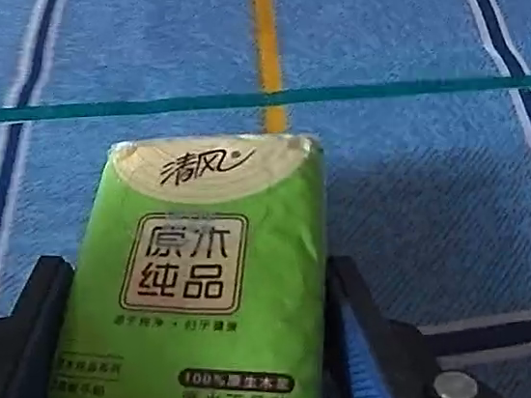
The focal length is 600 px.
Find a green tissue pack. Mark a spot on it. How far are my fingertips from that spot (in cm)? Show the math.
Where the fingertips would meet: pixel (193, 280), depth ≈ 12.9 cm
Green tissue pack: pixel (192, 334), depth ≈ 9.7 cm
Ahead = object depth - fingertip depth = 9.7 - 12.9 = -3.2 cm
Right of the fingertips ≈ 0.0 cm
Down from the fingertips ≈ 0.1 cm
Distance = √(ahead² + right² + down²) = √((-3.2)² + 0.0² + 0.1²) = 3.2 cm
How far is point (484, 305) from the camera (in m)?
0.119
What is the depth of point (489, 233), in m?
0.130
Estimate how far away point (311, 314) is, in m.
0.098
